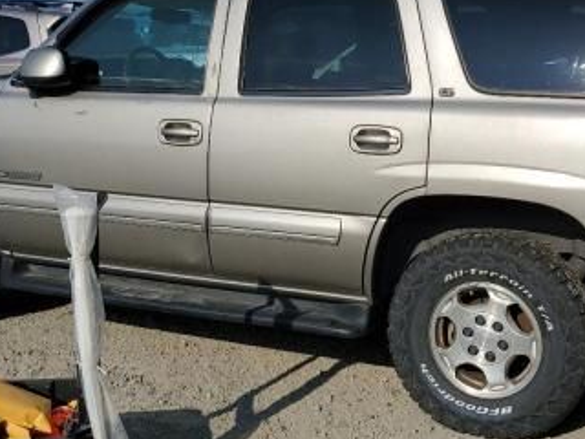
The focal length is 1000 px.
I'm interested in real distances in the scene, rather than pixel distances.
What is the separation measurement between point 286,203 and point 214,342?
4.08ft

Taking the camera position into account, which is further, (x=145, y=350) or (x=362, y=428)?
(x=145, y=350)

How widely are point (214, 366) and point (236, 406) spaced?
50 cm

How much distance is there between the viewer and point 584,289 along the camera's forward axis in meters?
3.88

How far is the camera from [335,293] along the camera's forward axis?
4.42 meters

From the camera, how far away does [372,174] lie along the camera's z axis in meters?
4.13

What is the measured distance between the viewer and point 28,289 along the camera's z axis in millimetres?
5046

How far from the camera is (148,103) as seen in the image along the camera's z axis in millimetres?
4616

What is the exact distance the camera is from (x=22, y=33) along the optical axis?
33.3ft

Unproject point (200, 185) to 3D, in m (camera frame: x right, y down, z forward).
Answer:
(-0.41, -0.15, 4.50)

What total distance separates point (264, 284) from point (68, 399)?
3.65 ft

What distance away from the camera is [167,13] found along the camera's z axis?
479 centimetres

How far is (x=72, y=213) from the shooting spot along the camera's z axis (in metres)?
3.28

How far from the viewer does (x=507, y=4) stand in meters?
4.02

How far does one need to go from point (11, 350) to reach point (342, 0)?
2.44 metres

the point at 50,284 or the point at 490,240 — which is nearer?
the point at 490,240

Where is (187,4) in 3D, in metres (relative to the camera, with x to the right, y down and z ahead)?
(-0.50, -1.02, 4.74)

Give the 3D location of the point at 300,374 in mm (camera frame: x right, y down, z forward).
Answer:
(42, 741, 4861)

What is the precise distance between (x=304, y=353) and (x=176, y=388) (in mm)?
737

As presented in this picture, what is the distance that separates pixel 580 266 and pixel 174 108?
75.1 inches
